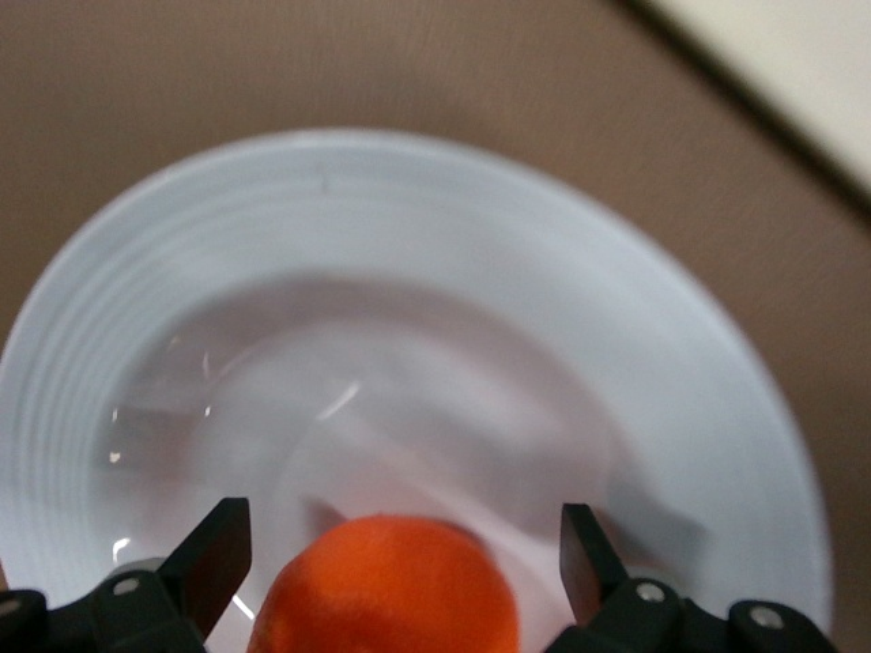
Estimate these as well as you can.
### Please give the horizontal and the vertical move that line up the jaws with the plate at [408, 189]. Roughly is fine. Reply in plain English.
For the TCP to aim directly at the plate at [408, 189], the required in-plane correction is 0 inches right and 4 inches up.

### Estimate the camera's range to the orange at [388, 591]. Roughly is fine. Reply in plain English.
The orange at [388, 591] is at a depth of 5 inches.

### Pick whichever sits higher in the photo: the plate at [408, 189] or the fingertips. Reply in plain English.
The plate at [408, 189] is higher in the photo.

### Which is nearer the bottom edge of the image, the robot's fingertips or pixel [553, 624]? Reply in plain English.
Pixel [553, 624] is closer to the bottom edge than the robot's fingertips.

